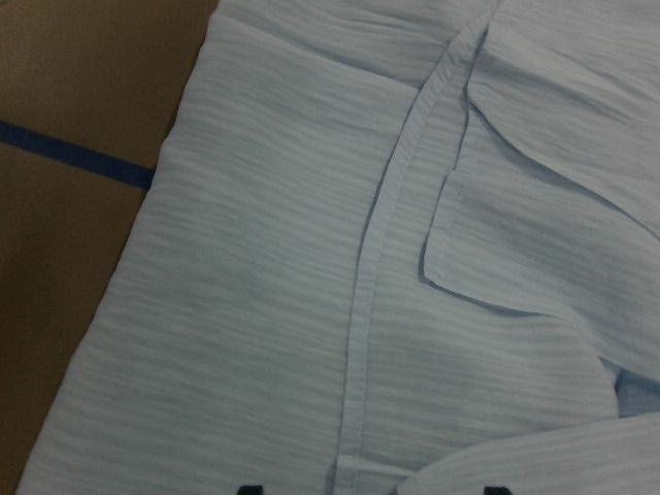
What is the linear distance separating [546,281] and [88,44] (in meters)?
0.239

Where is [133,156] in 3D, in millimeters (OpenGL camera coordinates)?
(-88, 40, -211)

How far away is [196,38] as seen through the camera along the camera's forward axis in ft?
0.773

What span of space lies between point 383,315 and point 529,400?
2.69 inches

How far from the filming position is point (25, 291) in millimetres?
188

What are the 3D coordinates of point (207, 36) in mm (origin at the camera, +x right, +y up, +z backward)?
(-60, 102, -232)

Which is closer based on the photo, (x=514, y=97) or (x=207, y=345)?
(x=207, y=345)

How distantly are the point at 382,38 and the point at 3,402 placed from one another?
0.755ft

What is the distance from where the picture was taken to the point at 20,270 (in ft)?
0.623

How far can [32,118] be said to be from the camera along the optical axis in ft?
0.692

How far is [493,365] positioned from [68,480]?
0.545 ft

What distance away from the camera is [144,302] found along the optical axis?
0.190 m

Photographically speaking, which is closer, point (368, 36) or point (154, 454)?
point (154, 454)

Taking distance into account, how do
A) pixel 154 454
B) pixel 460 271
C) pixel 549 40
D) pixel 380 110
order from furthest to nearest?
pixel 549 40, pixel 380 110, pixel 460 271, pixel 154 454

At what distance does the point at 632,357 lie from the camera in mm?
200

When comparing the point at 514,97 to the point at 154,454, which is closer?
the point at 154,454

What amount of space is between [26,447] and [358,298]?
0.442 ft

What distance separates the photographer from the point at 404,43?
0.799ft

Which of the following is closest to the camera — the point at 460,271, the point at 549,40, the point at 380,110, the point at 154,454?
the point at 154,454

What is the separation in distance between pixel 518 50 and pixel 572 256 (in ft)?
0.373

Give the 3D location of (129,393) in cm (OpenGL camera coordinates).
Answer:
(-7.6, -5.6, -18.0)

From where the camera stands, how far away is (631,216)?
0.737 ft

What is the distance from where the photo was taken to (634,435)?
0.635 ft
